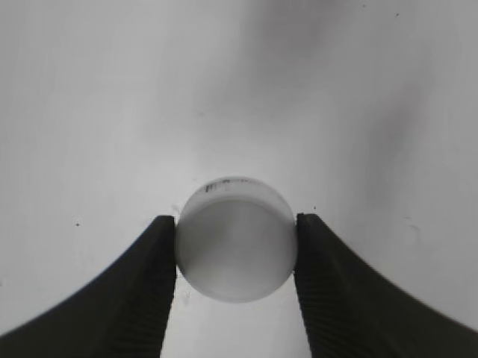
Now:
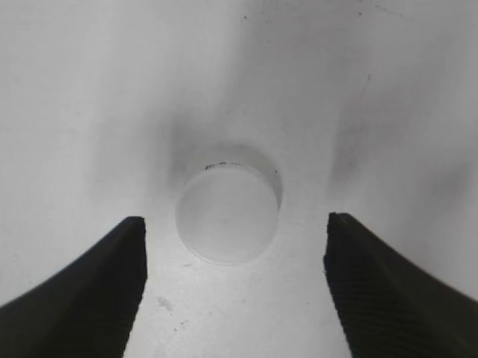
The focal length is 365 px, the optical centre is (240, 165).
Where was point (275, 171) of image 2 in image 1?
[258, 111]
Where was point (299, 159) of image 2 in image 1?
[274, 102]
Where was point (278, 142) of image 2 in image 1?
[260, 91]
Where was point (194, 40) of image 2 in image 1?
[206, 22]
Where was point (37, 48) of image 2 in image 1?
[102, 25]
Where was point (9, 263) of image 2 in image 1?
[71, 177]
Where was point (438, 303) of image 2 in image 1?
on the gripper
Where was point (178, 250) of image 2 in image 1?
[191, 168]
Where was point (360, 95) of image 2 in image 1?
[313, 60]
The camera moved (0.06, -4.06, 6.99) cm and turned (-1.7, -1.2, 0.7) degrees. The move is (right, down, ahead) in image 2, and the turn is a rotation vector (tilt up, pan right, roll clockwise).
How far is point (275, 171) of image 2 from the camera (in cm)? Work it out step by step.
In image 1: (258, 111)
Lens distortion: small
Corrected for the turn = (258, 111) rotated by (1.7, 1.2, -0.7) degrees = (265, 100)
Shift in y = 100 - 171 = -71 px
Pixels from centre = 100 - 165 = -65 px
Depth = (focal length * move down - pixels from centre * move ahead) / shift = (365 * (-4.06) - (-65) * 6.99) / (-71) = (-1481.9 - (-454.35)) / (-71) = -1027.55 / (-71) = 14.5 cm
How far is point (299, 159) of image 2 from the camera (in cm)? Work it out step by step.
In image 1: (274, 102)
Lens distortion: small
Corrected for the turn = (274, 102) rotated by (1.7, 1.2, -0.7) degrees = (281, 90)
Shift in y = 90 - 159 = -69 px
Pixels from centre = 90 - 165 = -75 px
Depth = (focal length * move down - pixels from centre * move ahead) / shift = (365 * (-4.06) - (-75) * 6.99) / (-69) = (-1481.9 - (-524.25)) / (-69) = -957.65 / (-69) = 13.9 cm
